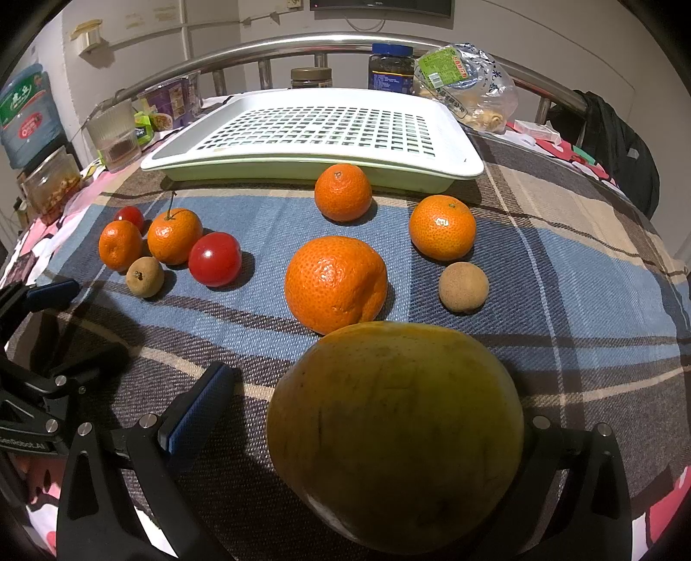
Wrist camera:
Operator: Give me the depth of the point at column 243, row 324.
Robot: 13 cm
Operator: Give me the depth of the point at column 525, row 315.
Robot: 13 cm
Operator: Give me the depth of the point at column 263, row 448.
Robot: 9 cm
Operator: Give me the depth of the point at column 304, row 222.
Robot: 17 cm
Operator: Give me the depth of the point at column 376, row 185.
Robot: 19 cm
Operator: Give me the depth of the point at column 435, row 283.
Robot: 14 cm
